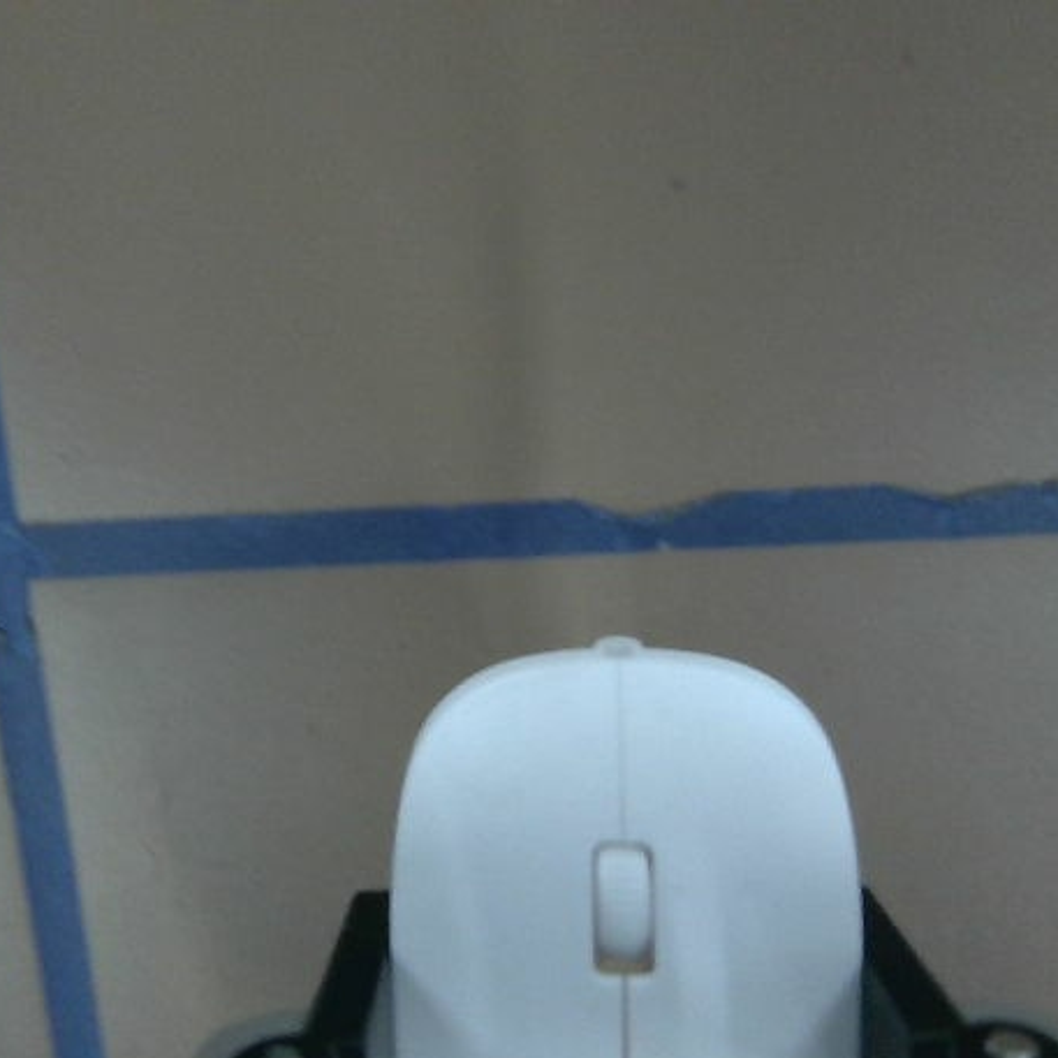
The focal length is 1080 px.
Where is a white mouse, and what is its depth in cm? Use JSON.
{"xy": [626, 878], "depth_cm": 12.7}
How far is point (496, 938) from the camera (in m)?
0.129
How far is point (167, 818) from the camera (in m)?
0.201
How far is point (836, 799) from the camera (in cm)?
13.2
